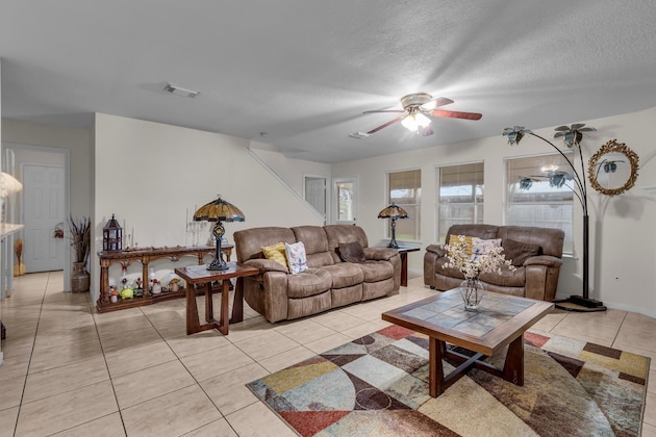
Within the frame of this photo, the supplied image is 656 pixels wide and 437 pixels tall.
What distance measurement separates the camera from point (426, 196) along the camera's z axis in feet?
20.2

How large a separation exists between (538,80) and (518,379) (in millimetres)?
2601

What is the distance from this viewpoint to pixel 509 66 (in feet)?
8.77

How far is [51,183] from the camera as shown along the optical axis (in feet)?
21.2

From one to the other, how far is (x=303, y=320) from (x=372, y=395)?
1.54 metres

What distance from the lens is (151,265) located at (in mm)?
4476

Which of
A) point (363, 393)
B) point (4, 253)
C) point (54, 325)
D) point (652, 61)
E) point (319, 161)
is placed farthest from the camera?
point (319, 161)

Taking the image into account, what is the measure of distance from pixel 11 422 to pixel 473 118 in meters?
4.06

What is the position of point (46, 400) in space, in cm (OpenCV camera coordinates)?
(-186, 120, 208)

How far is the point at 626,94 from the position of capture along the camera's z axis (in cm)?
332

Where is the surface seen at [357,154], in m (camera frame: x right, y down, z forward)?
(0.63, -1.37, 6.80)

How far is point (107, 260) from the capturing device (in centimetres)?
389

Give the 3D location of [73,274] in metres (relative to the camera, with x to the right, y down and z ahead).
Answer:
(-3.83, 0.84, 4.75)

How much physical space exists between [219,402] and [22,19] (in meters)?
2.82

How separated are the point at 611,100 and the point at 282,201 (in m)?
4.71

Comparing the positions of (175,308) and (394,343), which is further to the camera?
(175,308)

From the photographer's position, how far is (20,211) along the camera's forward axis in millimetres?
6137

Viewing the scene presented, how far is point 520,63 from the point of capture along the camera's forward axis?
2.64 m

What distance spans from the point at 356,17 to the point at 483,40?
0.95 meters

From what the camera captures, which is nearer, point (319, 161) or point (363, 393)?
point (363, 393)

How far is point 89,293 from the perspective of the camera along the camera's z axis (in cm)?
468

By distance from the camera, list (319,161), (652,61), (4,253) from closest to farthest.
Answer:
(652,61)
(4,253)
(319,161)
